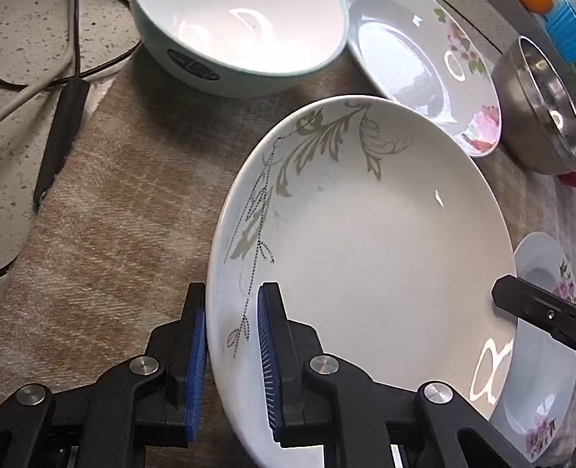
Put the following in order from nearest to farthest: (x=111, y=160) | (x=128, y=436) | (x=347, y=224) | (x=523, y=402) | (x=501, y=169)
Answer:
(x=128, y=436)
(x=111, y=160)
(x=347, y=224)
(x=523, y=402)
(x=501, y=169)

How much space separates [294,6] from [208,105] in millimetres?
75

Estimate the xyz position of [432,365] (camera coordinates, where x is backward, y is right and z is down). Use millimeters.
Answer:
(-186, 81, 73)

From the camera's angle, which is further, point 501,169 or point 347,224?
point 501,169

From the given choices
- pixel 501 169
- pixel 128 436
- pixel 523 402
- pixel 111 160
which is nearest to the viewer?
pixel 128 436

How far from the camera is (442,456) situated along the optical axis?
0.058 meters

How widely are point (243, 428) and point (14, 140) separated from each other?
183mm

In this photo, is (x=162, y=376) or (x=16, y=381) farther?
(x=16, y=381)

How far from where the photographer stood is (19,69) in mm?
164

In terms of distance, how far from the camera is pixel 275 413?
7.6 centimetres

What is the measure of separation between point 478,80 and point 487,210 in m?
0.159

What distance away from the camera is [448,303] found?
7.84 inches

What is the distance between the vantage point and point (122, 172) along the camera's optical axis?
0.512 feet

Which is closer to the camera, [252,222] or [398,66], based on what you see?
[252,222]

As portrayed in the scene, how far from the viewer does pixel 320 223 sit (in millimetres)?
167

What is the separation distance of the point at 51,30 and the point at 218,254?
19.5 cm

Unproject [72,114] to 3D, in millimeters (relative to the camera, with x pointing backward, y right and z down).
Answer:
(-160, -109, -60)

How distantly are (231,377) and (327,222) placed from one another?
0.277 feet

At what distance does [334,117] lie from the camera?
0.156 meters

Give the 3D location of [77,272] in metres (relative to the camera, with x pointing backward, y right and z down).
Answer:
(-0.139, -0.087, 0.018)

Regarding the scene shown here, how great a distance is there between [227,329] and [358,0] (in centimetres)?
25.6

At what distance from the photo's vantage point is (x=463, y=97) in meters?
0.283

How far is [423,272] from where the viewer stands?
19.6 cm
